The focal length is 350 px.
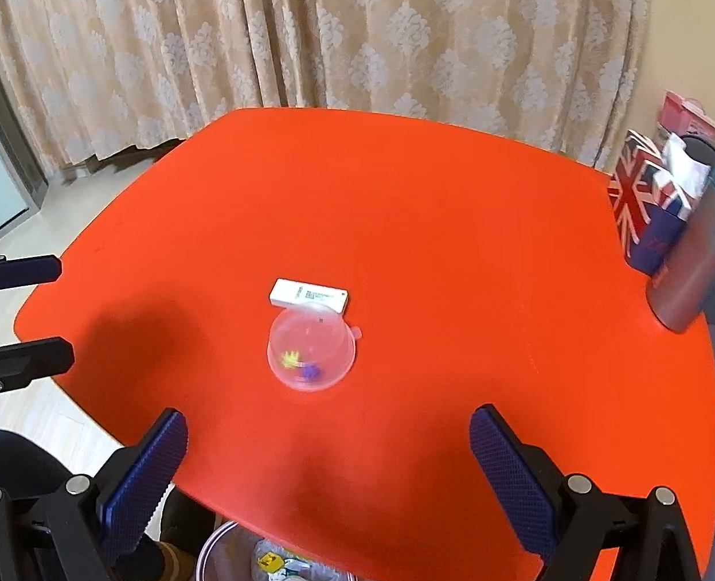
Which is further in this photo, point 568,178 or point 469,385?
point 568,178

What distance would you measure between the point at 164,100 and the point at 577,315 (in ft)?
4.941

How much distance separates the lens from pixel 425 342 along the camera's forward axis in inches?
9.63

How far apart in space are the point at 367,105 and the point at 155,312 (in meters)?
1.138

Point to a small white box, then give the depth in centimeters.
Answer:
[308, 293], 26.3 centimeters

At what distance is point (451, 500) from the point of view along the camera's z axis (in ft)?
0.571

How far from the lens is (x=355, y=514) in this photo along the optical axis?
17.1 centimetres

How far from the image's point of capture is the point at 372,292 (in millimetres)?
274

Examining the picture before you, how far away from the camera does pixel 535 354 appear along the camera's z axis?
23.5 cm

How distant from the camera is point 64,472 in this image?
0.233 meters

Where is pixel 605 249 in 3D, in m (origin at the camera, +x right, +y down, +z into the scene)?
(0.266, -0.048, 0.308)

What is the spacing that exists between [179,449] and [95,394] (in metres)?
0.194

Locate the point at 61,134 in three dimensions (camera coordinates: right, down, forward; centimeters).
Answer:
(-147.8, -84.7, 119.5)

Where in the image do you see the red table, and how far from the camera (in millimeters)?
(441, 218), 332 millimeters

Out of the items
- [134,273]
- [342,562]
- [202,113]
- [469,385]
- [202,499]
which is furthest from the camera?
[202,113]

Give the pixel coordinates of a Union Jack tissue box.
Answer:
(645, 212)

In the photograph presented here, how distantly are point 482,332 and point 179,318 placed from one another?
0.238 m

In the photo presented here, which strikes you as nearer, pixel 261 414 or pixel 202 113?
pixel 261 414

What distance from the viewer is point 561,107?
94.1 centimetres

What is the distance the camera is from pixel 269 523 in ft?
0.543
